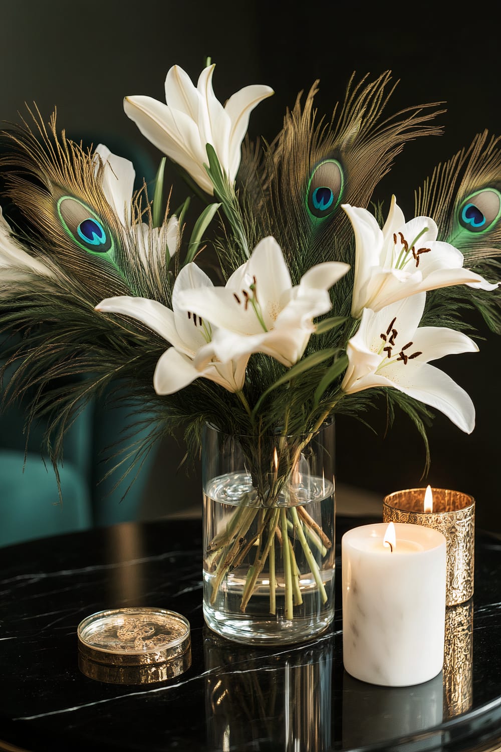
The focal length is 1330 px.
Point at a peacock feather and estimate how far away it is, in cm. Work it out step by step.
Pixel: (326, 168)
Edges: (259, 235), (397, 82)
Size in pixels = sqrt((397 - 259)^2 + (235 - 82)^2) = 206 px
True size: about 18.3 cm
Distance from the camera = focal length * true size / size in pixels = 1330 * 18.3 / 206 = 118.2 cm
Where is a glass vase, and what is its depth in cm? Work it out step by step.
Pixel: (268, 535)
Edges: (269, 435), (269, 644)
Size in pixels = 644 - 435 = 209 px
True size: about 18.5 cm
Distance from the camera = focal length * true size / size in pixels = 1330 * 18.5 / 209 = 117.7 cm
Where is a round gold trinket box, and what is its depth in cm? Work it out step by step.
Pixel: (134, 646)
Edges: (78, 647), (191, 644)
Size in pixels = sqrt((191 - 78)^2 + (647 - 644)^2) = 113 px
True size: about 9.8 cm
Distance from the camera = focal length * true size / size in pixels = 1330 * 9.8 / 113 = 115.3 cm
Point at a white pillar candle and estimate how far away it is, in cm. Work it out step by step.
Pixel: (394, 604)
Edges: (392, 523), (394, 685)
Size in pixels = sqrt((394 - 392)^2 + (685 - 523)^2) = 162 px
True size: about 13.5 cm
Distance from the camera = focal length * true size / size in pixels = 1330 * 13.5 / 162 = 110.8 cm
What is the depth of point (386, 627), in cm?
110.0
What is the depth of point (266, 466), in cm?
115.5
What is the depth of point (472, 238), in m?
1.227
